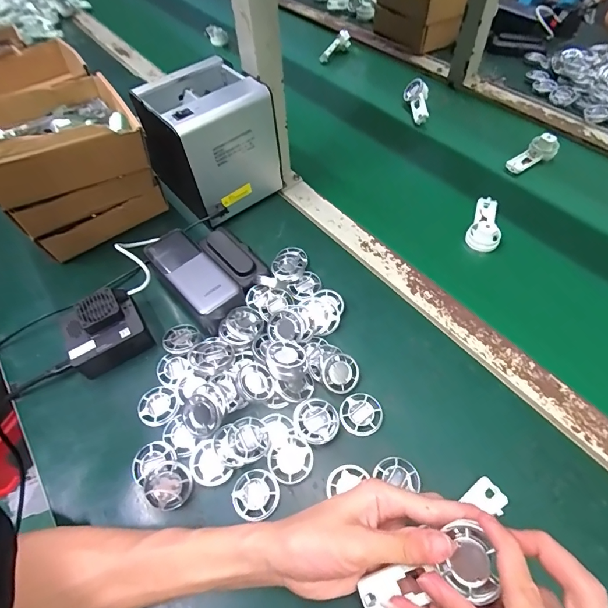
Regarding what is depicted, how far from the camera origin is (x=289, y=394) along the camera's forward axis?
374mm

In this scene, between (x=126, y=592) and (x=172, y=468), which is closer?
(x=126, y=592)

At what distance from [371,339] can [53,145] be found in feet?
1.254

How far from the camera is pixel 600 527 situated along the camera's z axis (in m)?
0.311

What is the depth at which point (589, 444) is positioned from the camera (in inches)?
13.64

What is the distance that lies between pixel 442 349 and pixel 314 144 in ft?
1.171

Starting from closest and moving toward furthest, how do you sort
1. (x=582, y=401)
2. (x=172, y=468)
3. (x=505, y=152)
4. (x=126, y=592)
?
(x=126, y=592) < (x=172, y=468) < (x=582, y=401) < (x=505, y=152)

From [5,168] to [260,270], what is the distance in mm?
269

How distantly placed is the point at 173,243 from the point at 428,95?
21.13 inches

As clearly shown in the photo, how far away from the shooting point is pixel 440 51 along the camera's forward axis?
0.775m

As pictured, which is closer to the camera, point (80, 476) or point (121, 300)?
point (80, 476)

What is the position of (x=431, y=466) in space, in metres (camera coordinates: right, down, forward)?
(0.113, 0.144, 0.341)

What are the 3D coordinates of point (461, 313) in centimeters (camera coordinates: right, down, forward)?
(17.8, 1.1, 43.5)

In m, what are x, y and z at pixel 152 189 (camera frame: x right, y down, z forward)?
(-0.195, -0.147, 0.497)

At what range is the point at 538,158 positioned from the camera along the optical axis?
586mm

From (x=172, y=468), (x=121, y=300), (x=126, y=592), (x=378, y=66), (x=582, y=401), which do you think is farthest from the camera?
(x=378, y=66)

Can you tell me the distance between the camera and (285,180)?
571 mm

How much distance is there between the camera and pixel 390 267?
0.478 metres

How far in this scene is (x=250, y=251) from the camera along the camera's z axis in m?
0.481

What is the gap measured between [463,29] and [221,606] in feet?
2.843

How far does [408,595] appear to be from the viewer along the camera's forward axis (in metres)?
0.237

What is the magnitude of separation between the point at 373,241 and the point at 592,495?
0.337m

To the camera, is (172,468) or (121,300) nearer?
(172,468)
